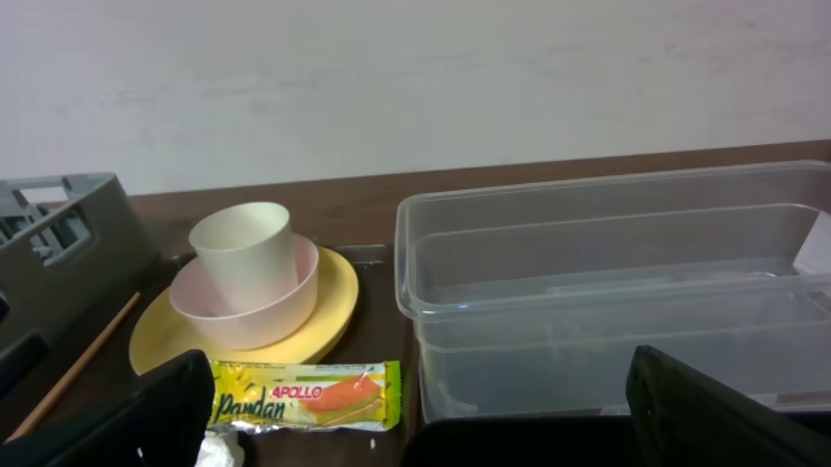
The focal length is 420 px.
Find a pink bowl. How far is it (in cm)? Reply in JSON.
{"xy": [240, 331], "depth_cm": 31.3}
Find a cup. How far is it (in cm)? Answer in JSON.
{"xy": [252, 225], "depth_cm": 34.8}
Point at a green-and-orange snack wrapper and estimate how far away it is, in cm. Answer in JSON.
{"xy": [269, 396], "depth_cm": 26.9}
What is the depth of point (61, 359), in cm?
34.0
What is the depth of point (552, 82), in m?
0.55
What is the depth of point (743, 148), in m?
0.57
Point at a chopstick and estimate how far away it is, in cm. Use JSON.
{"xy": [79, 365], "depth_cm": 33.2}
